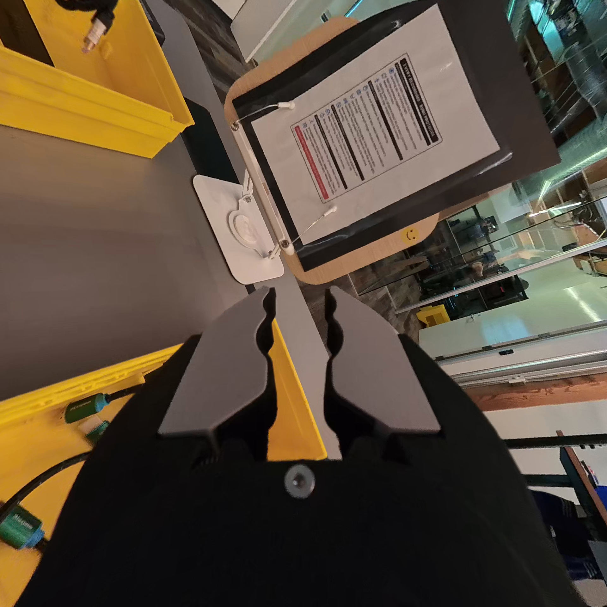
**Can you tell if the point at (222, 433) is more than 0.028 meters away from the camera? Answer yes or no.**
Yes.

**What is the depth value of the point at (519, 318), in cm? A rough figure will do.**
Looks like 371 centimeters.

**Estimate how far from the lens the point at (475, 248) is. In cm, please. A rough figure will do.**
Estimated at 494 centimeters.

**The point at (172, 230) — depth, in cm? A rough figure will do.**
It's roughly 40 centimeters from the lens.

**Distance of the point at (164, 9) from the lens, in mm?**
Approximately 575 millimeters.

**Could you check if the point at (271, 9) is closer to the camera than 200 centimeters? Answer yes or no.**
No.

